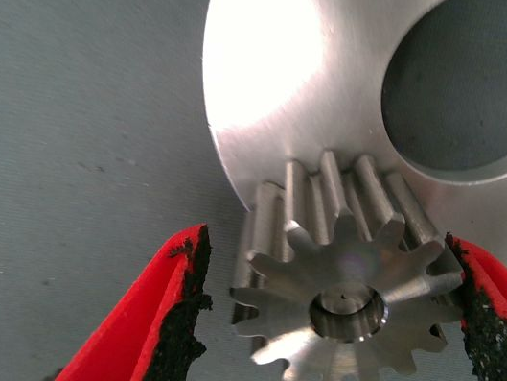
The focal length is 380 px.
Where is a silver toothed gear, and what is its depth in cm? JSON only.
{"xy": [343, 287], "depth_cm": 8.1}
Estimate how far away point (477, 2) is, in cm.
9.2
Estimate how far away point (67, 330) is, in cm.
13.6
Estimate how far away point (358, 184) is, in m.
0.089
